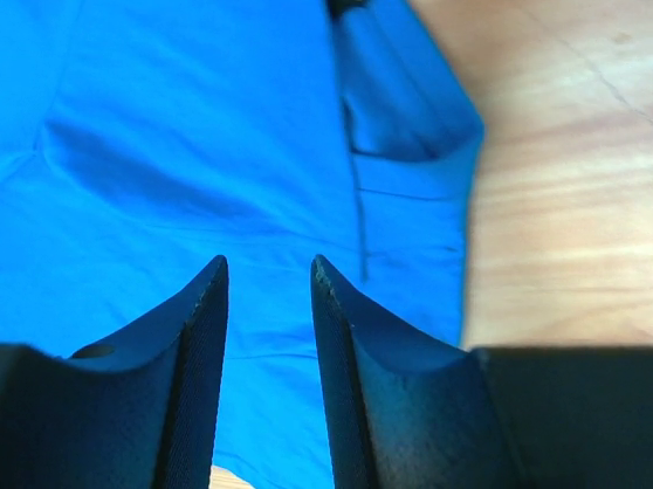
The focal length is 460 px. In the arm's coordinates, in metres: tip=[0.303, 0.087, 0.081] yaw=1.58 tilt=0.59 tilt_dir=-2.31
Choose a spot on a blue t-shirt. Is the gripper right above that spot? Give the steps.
Blue t-shirt: at (139, 103)
Going straight down, the gripper lands at: (335, 193)
Offset right in the picture ≈ -0.101 m
Offset up in the picture ≈ 0.030 m
Picture right, in the arm's axes = (cos(yaw), sin(yaw)) = (cos(1.58), sin(1.58)) = (-0.009, 1.000)
Picture up, in the arm's axes = (-sin(yaw), cos(yaw)) = (-1.000, -0.009)
Move = offset right × picture right + offset up × picture up = -0.101 × (-0.009, 1.000) + 0.030 × (-1.000, -0.009) = (-0.029, -0.101) m
New position = tip + move = (0.303, 0.087) + (-0.029, -0.101) = (0.274, -0.014) m
Distance to move = √((-0.029)² + (-0.101)²) = 0.105 m
Lined up (within 0.02 m)? 0.105 ≥ 0.02, so no
